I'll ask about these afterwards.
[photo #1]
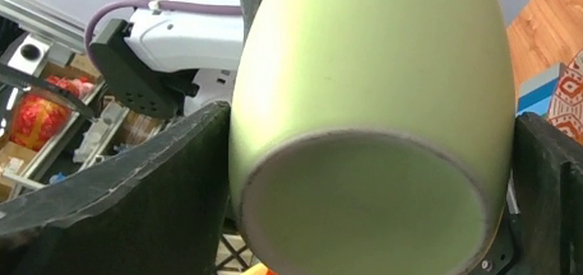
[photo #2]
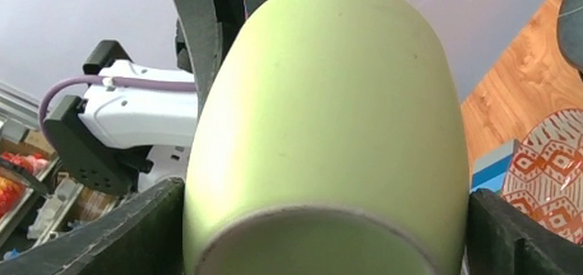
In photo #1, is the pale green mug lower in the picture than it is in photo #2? no
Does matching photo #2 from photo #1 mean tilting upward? yes
